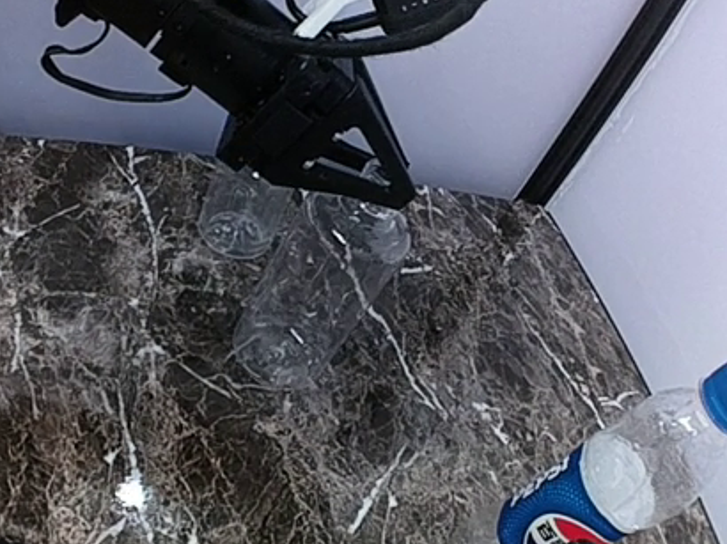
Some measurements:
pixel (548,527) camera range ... 0.30 m
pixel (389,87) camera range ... 0.62 m
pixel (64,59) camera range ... 0.49 m
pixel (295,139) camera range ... 0.27 m
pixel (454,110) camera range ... 0.67 m
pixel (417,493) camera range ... 0.41 m
